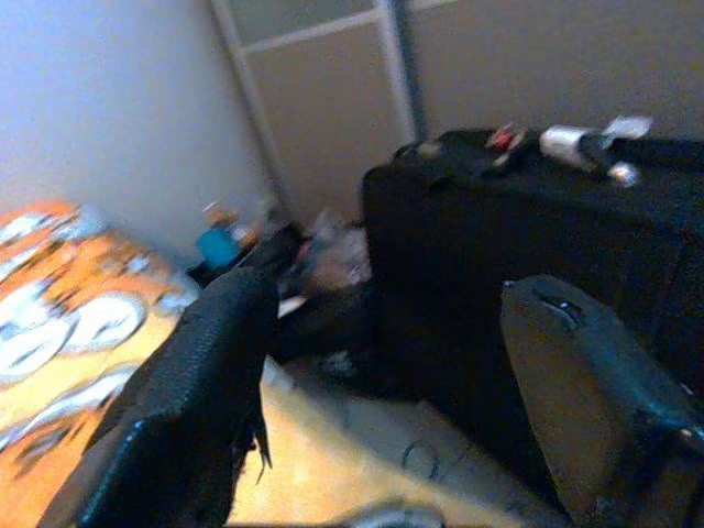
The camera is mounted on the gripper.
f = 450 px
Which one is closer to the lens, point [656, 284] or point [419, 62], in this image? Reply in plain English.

It looks like point [656, 284] is nearer.

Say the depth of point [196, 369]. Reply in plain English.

Somewhere near 6.6 centimetres.

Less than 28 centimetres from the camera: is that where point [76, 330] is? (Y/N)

N

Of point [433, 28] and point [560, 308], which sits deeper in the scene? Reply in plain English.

Point [433, 28] is deeper.

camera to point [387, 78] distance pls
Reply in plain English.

The depth is 92.5 centimetres.

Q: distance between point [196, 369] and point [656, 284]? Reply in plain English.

Best guess: 46.5 centimetres.

